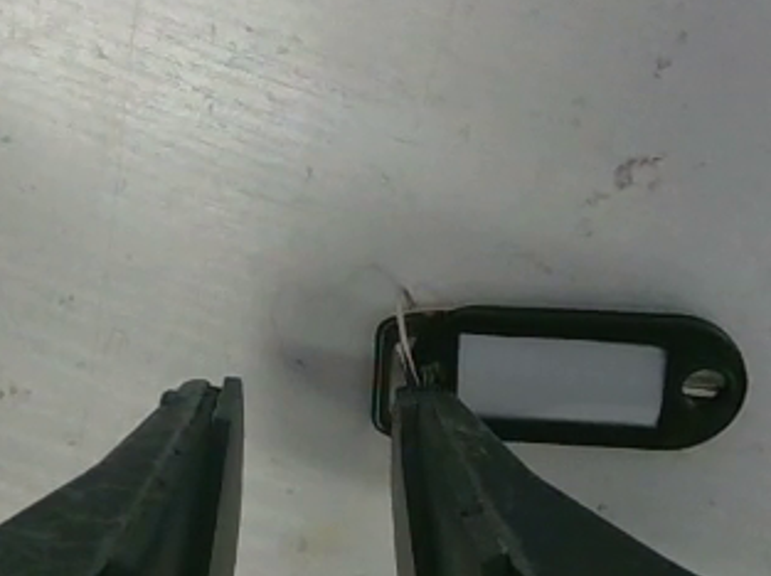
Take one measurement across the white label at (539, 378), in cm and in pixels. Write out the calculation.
Physical size ≈ 3.0 cm
Edges: (460, 374), (662, 386)
Size in the image = √((662 − 460)² + (386 − 374)²) = 202 px
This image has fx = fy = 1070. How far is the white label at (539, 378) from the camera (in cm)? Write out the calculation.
Distance from the camera = focal length × physical size ÷ size in the image = 1070 × 3.0 ÷ 202 = 15.9 cm
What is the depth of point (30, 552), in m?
0.084
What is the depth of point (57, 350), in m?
0.173
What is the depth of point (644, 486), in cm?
16.7
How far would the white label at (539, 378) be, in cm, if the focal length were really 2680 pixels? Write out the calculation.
Distance from the camera = focal length × physical size ÷ size in the image = 2680 × 3.0 ÷ 202 = 39.8 cm
